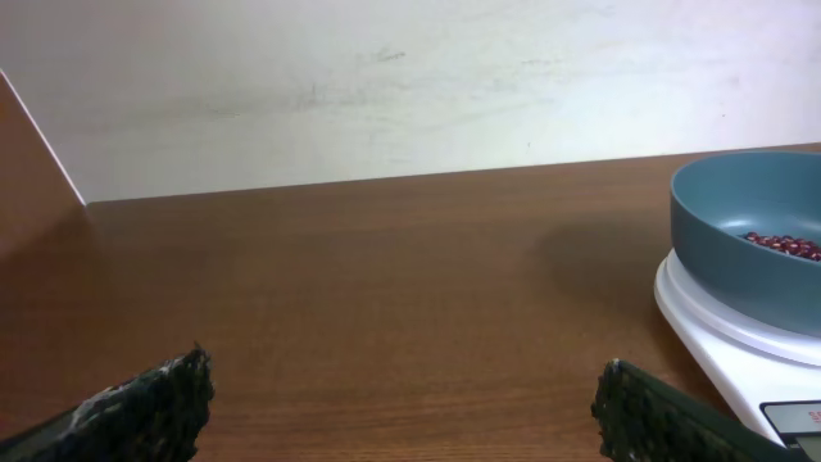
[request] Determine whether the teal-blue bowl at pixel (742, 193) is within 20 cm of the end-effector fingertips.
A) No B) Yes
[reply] A
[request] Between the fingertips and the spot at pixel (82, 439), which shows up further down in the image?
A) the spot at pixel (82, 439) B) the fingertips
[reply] A
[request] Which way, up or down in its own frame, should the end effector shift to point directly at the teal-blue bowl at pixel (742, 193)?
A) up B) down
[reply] B
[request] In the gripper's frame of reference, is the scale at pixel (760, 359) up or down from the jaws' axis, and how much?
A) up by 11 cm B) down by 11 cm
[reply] B
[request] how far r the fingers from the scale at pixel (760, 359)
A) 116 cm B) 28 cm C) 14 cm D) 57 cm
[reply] B
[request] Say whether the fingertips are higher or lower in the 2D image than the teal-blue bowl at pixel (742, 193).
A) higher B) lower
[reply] B
